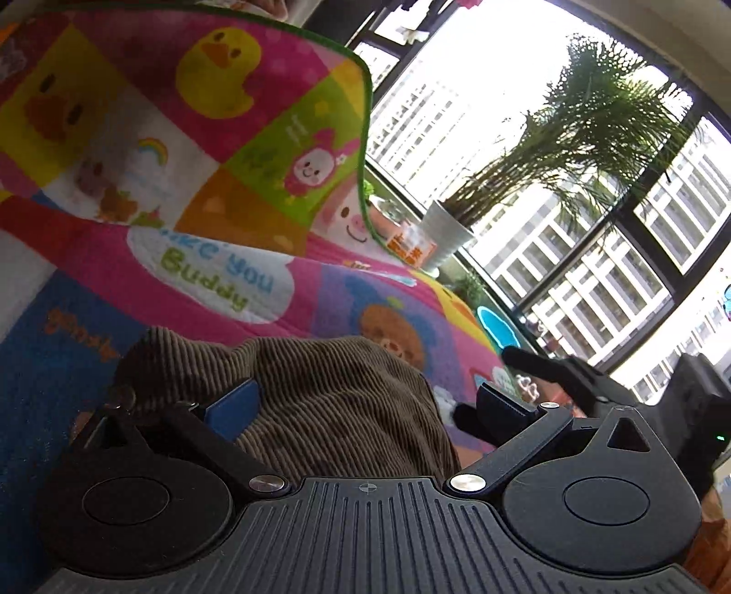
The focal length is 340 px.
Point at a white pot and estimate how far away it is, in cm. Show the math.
Position in the image: (437, 223)
Edge pixels: (419, 223), (452, 254)
Size in pixels = √((452 - 419)² + (254 - 223)²) = 45 px
Actual size ≈ 25.2 cm
Distance from the camera = focal length · actual size / size in pixels = 340 · 25.2 / 45 = 190.4 cm
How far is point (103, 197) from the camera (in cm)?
32.5
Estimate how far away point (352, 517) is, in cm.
5.2
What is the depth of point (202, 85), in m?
0.318
